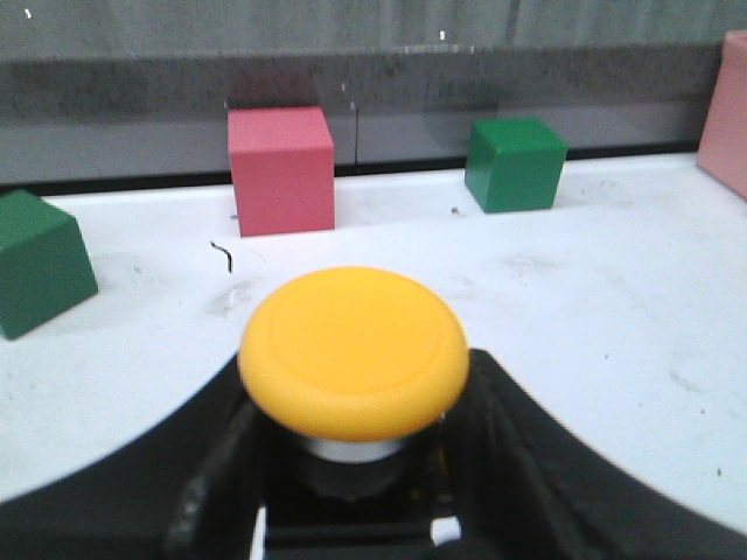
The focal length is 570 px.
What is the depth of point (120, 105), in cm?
36.2
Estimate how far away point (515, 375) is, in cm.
26.6
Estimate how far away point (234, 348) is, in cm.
27.3
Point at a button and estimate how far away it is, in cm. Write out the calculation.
Position in the image: (354, 355)
Edges: (238, 354), (467, 354)
Size in pixels = 467 - 238 = 229 px
Physical size ~ 3.7 cm
Depth = focal length * physical size / size in pixels = 570 * 3.7 / 229 = 9.2 cm
